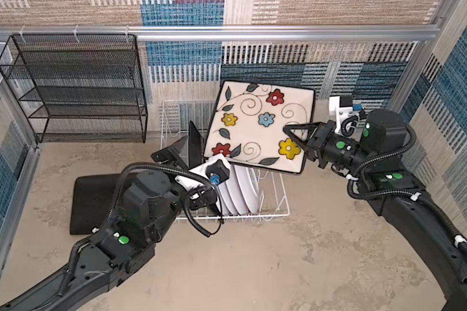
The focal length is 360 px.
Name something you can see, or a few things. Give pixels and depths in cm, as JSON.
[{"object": "black mesh shelf rack", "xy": [76, 88], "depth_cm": 111.7}]
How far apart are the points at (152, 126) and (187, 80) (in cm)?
21.0
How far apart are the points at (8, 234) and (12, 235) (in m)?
0.025
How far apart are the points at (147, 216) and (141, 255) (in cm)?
5.9
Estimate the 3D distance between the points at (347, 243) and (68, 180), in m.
0.819
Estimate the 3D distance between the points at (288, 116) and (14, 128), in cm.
86.3
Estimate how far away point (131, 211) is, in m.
0.541
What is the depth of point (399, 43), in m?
1.022
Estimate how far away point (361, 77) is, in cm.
111.2
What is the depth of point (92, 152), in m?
1.189
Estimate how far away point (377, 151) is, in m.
0.626
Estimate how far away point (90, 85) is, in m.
1.115
